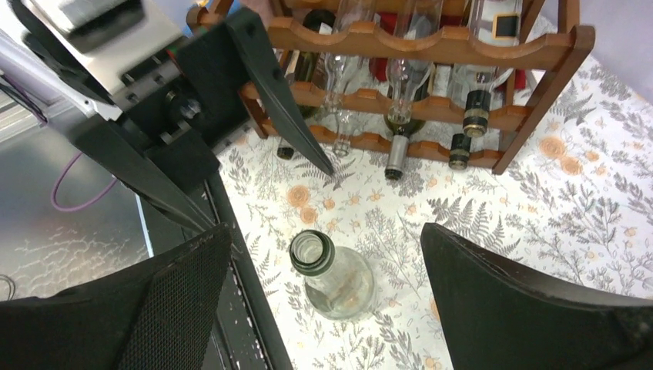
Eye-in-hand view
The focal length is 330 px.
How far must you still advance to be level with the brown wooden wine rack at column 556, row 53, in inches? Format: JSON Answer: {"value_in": 8.8}
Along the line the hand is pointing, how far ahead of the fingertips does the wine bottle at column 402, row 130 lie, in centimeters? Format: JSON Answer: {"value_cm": 33.7}
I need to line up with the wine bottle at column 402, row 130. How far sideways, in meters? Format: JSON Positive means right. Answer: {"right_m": 0.118}
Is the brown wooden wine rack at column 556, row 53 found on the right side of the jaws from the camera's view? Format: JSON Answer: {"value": true}
